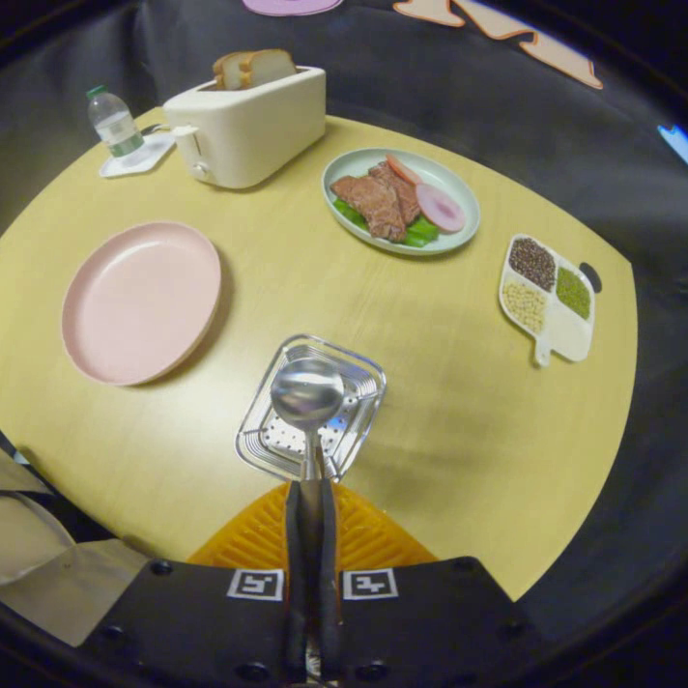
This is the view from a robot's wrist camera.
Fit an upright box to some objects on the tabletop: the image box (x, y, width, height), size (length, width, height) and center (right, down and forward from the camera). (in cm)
- pink plate: [62, 221, 159, 165]; [21.9, 20.5, 2.5]; [-23.4, -6.5, 29.6] cm

